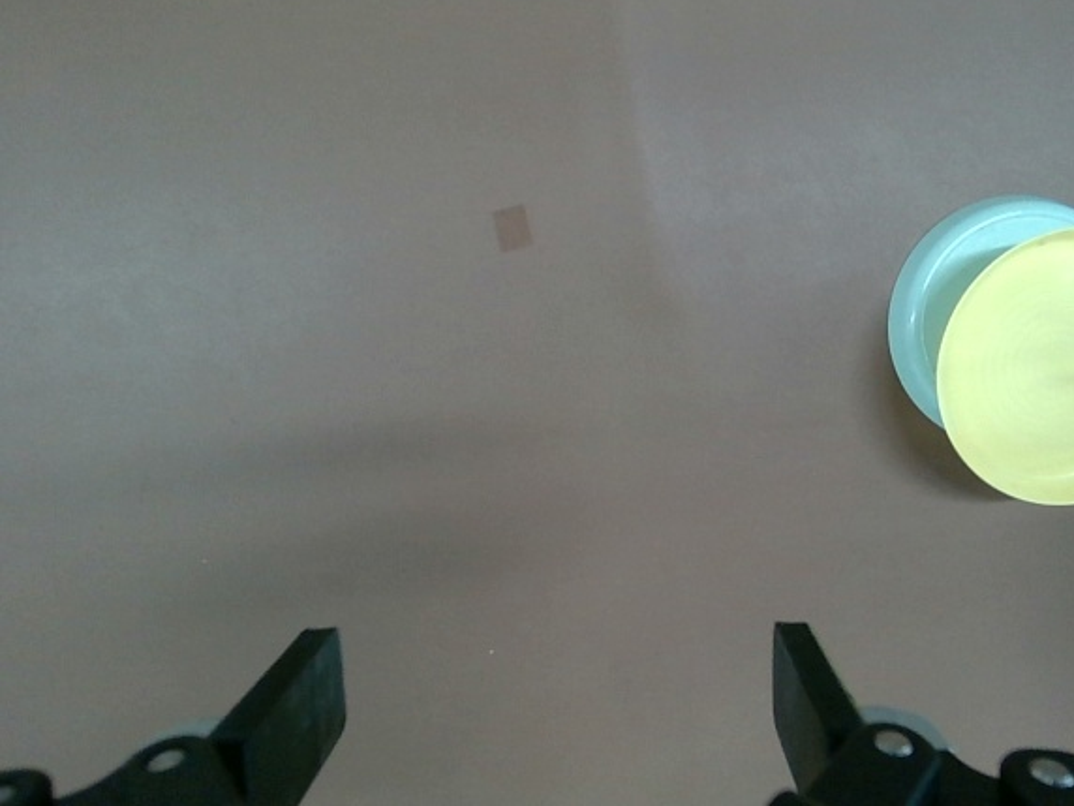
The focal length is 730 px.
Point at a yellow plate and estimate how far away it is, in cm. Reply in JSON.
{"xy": [1065, 346], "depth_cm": 46.4}
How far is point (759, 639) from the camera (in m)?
0.547
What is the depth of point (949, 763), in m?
0.103
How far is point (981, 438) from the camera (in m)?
0.464
